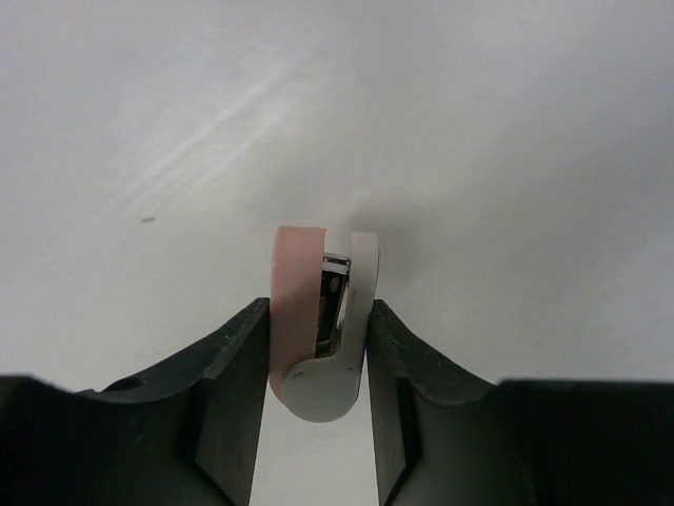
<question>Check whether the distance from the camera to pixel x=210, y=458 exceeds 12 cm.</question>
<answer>No.</answer>
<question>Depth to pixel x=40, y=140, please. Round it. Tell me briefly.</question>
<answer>Pixel x=40, y=140 appears at a camera distance of 19 cm.</answer>
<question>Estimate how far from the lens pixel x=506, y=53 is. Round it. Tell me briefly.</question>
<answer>Pixel x=506, y=53 is at a depth of 15 cm.</answer>
